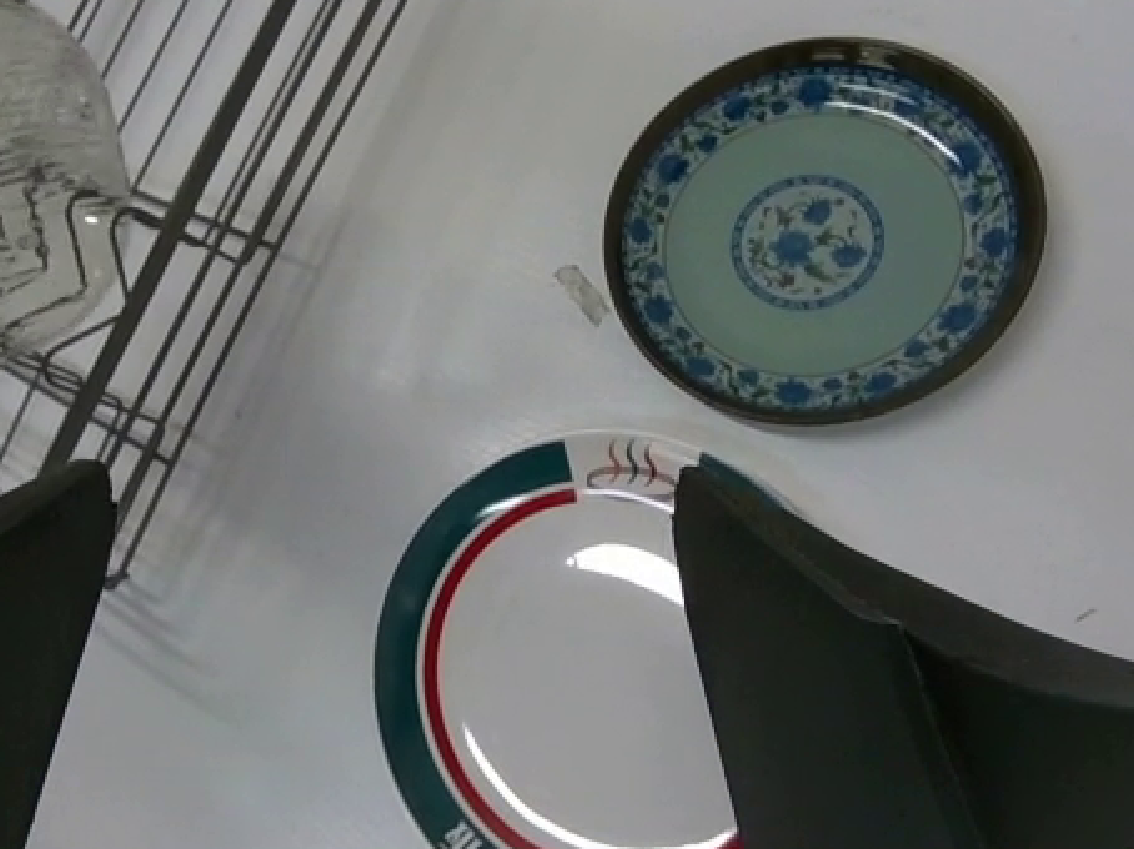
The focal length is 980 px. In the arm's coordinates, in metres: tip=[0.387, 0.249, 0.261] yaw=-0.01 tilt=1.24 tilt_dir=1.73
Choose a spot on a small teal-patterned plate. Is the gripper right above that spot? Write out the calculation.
Small teal-patterned plate: at (823, 230)
Spot straight below the gripper: (696, 611)
Offset right in the picture: about 0.059 m
Offset up in the picture: about 0.137 m
Picture right, in the arm's axes = (cos(yaw), sin(yaw)) = (cos(-0.01), sin(-0.01)) = (1.000, -0.010)
Picture up, in the arm's axes = (-sin(yaw), cos(yaw)) = (0.010, 1.000)
Move = offset right * picture right + offset up * picture up = 0.059 * (1.000, -0.010) + 0.137 * (0.010, 1.000) = (0.060, 0.136) m
New position = tip + move = (0.387, 0.249) + (0.060, 0.136) = (0.447, 0.385) m
Length of the move = sqrt(0.060^2 + 0.136^2) = 0.149 m
Lined up (within 0.02 m)? 0.149 >= 0.02, so no
